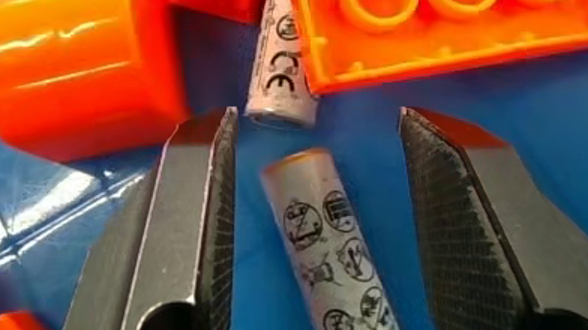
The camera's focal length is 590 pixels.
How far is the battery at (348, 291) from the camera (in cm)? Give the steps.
Actual size ≈ 1.3 cm
Opposite edges: (309, 307), (380, 280)
Size in pixels = √((380 − 309)² + (307 − 280)²) = 76 px
Depth = focal length × actual size ÷ size in pixels = 590 × 1.3 ÷ 76 = 10.1 cm
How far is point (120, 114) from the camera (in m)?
0.103
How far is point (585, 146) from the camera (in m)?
0.110
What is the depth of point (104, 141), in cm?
11.3
